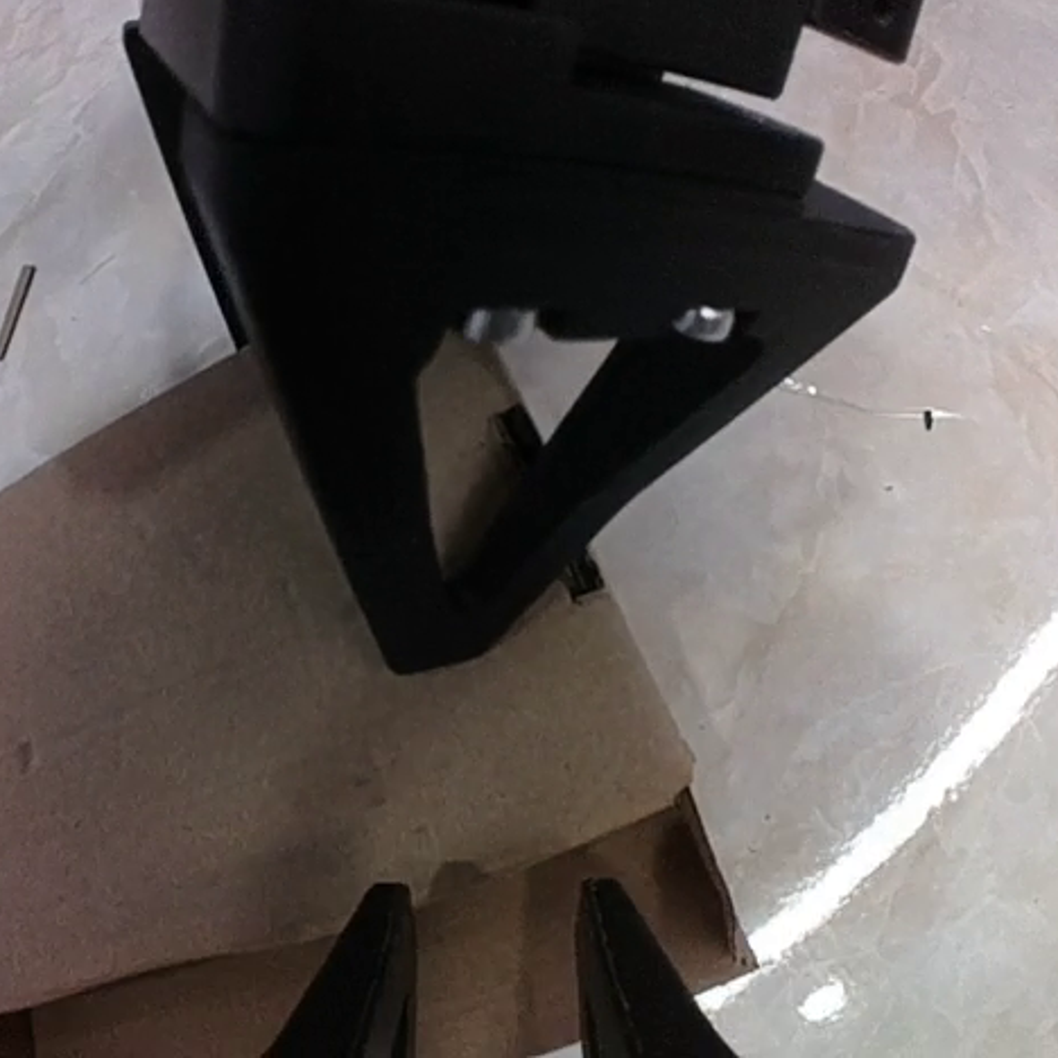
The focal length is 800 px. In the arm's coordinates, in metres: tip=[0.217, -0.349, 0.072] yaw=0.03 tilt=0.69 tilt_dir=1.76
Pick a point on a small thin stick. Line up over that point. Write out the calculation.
Small thin stick: at (25, 272)
Spot straight below the gripper: (504, 891)
Error right in the image ≈ -0.144 m
Error up in the image ≈ 0.148 m
Image right, in the arm's axes = (cos(yaw), sin(yaw)) = (cos(0.03), sin(0.03)) = (1.000, 0.030)
Image up, in the arm's axes = (-sin(yaw), cos(yaw)) = (-0.030, 1.000)
Move = error right * image right + error up * image up = -0.144 * (1.000, 0.030) + 0.148 * (-0.030, 1.000) = (-0.148, 0.144) m
Target = tip + move = (0.217, -0.349) + (-0.148, 0.144) = (0.069, -0.205) m
Distance to move = sqrt((-0.148)^2 + 0.144^2) = 0.206 m
Already lined up (within 0.02 m)? 0.206 >= 0.02, so no
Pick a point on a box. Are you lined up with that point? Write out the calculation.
Box: at (111, 742)
Spot straight below the gripper: (504, 891)
Error right in the image ≈ -0.062 m
Error up in the image ≈ 0.020 m
Image right, in the arm's axes = (cos(yaw), sin(yaw)) = (cos(0.03), sin(0.03)) = (1.000, 0.030)
Image up, in the arm's axes = (-sin(yaw), cos(yaw)) = (-0.030, 1.000)
Move = error right * image right + error up * image up = -0.062 * (1.000, 0.030) + 0.020 * (-0.030, 1.000) = (-0.063, 0.018) m
Target = tip + move = (0.217, -0.349) + (-0.063, 0.018) = (0.154, -0.331) m
Distance to move = sqrt((-0.063)^2 + 0.018^2) = 0.066 m
Lined up (within 0.02 m)? 0.066 >= 0.02, so no
